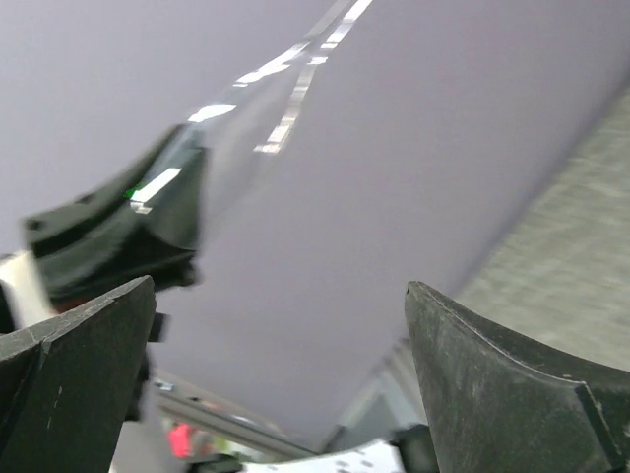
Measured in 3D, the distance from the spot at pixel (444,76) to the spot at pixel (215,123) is 21.0 in.
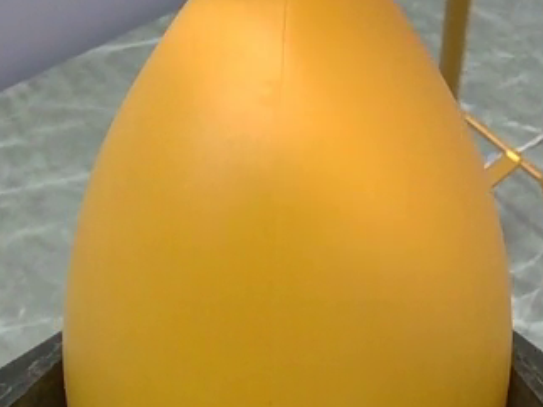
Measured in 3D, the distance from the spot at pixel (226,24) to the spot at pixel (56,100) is 19.1 in.
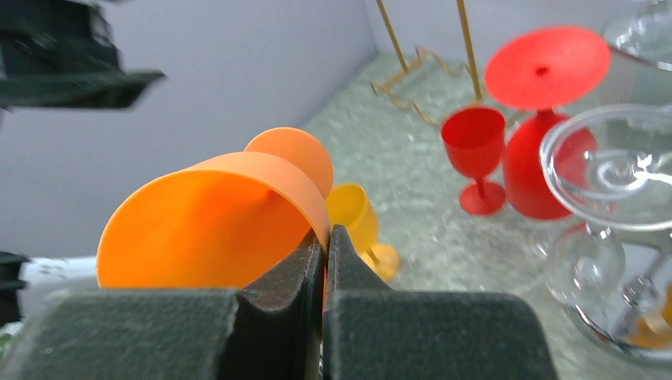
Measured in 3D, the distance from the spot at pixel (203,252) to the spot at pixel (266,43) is 30.4 in.
